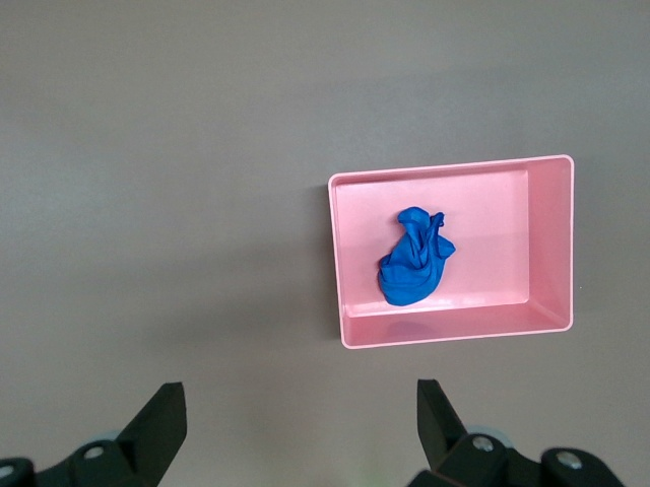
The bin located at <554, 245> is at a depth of 56 cm.
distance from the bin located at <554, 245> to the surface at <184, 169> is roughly 56 cm
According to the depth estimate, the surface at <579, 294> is 63 cm from the camera.
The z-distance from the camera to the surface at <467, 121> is 59 cm.
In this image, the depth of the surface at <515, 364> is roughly 65 cm.
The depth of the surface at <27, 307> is 64 cm.
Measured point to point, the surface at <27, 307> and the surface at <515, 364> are 81 cm apart.
